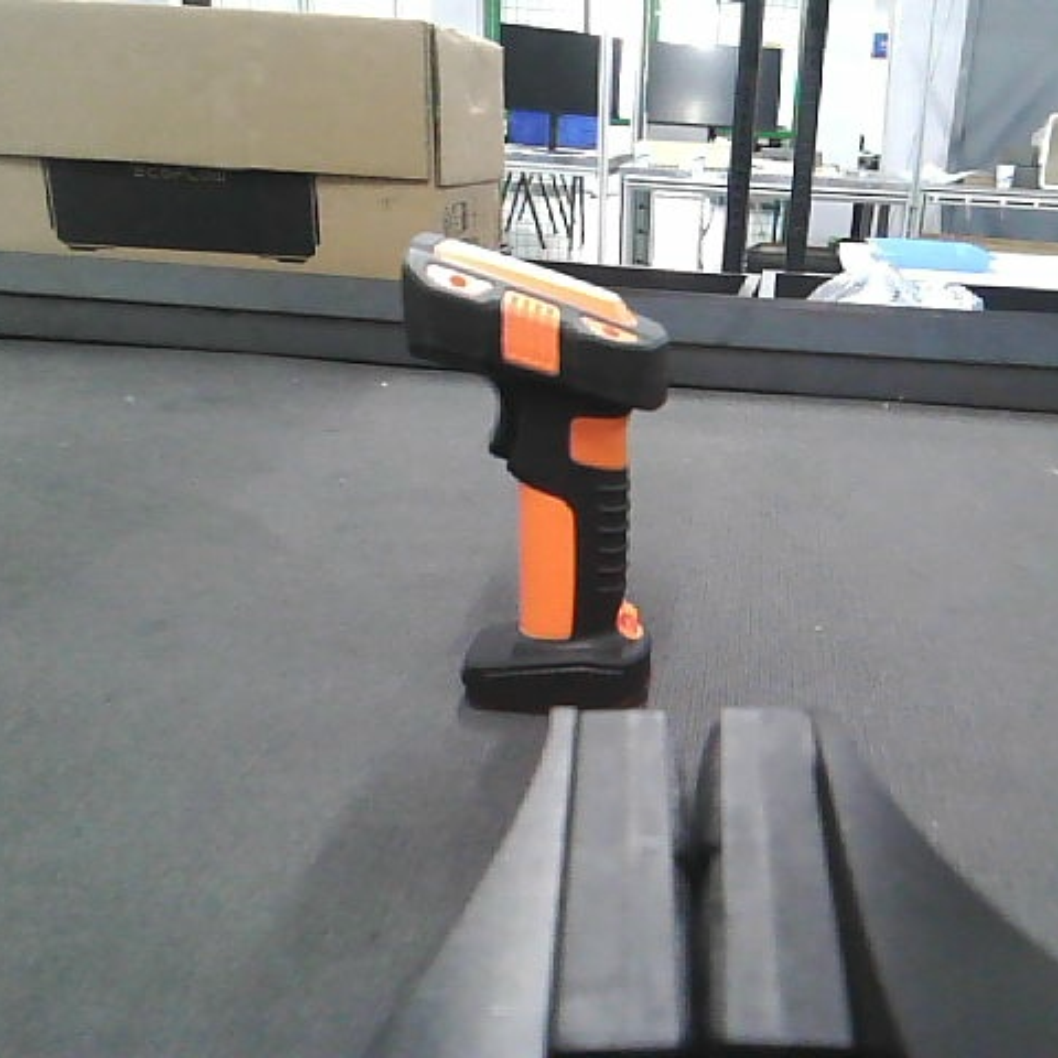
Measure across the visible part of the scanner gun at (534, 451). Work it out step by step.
Real size ≈ 17.6 cm
Edges: (534, 265), (534, 706)
Apparent size = 706 − 265 = 441 px
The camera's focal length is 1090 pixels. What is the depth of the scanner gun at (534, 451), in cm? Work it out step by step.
Distance = focal length × real size ÷ apparent size = 1090 × 17.6 ÷ 441 = 43.5 cm
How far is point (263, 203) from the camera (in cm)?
98.8
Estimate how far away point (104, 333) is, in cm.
100.8
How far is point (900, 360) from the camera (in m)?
0.95
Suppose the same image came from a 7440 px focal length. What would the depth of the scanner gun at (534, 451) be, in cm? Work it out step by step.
Distance = focal length × real size ÷ apparent size = 7440 × 17.6 ÷ 441 = 296.9 cm
